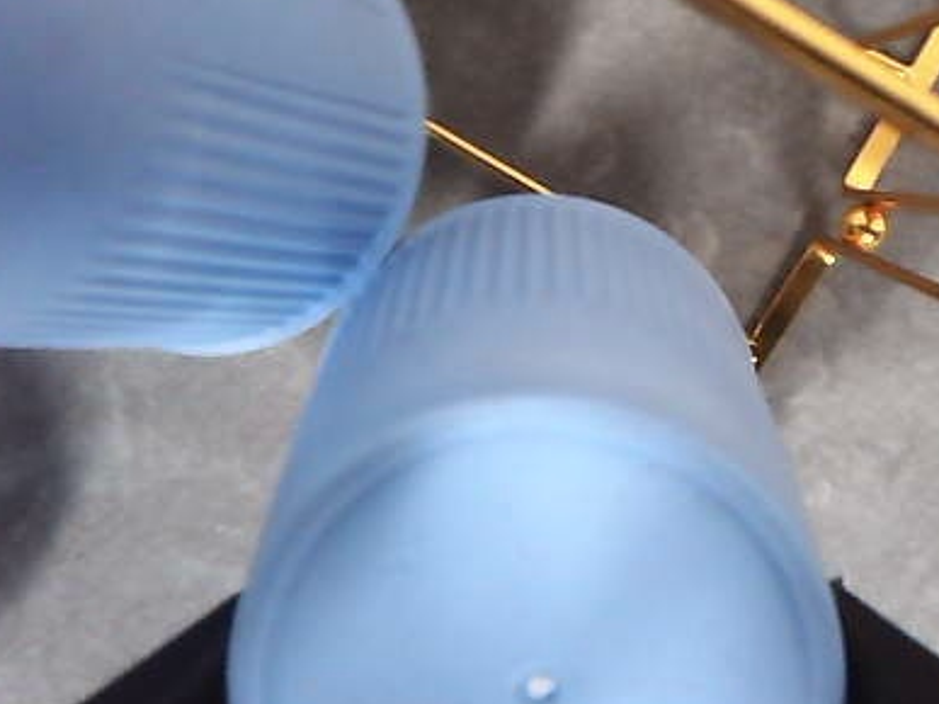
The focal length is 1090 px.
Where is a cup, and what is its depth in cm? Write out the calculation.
Location: (537, 680)
Endpoints: (255, 571), (818, 571)
Size in the image = 818 − 255 = 563 px
Physical size ≈ 5.0 cm
Depth = focal length × physical size / size in the image = 1090 × 5.0 / 563 = 9.7 cm
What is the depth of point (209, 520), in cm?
25.4
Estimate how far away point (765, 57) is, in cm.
22.7
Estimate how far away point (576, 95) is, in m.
0.229
